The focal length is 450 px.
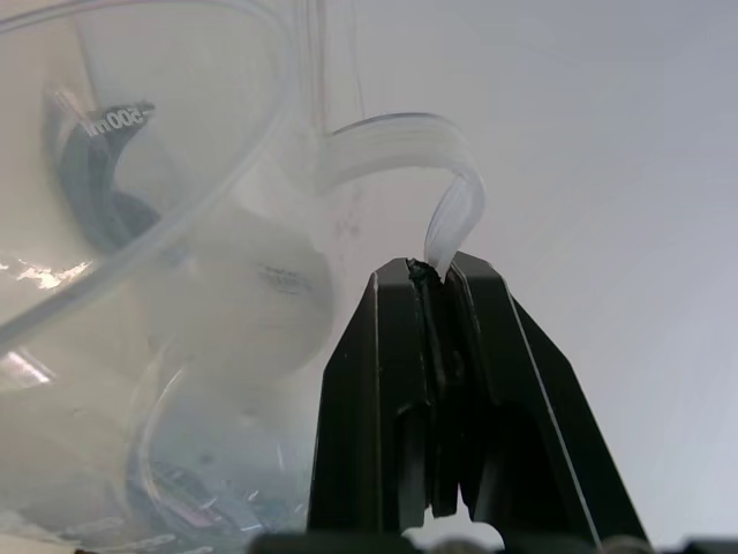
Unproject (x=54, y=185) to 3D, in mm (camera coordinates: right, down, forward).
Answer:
(-106, -30, 151)

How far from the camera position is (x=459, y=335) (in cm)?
6.8

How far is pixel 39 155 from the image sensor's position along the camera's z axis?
0.149 meters

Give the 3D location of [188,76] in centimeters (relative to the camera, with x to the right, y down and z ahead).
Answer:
(-6.4, -7.0, 16.0)

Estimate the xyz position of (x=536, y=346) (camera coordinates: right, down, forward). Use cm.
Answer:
(2.4, 1.0, 6.4)

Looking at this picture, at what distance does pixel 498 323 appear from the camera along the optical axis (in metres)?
0.065

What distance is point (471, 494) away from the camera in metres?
0.065

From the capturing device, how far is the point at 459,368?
2.54 inches

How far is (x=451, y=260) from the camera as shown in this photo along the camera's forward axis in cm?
7.7

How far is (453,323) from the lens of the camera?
70mm

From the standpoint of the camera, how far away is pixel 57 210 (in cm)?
15.0

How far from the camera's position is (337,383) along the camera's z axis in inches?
2.40
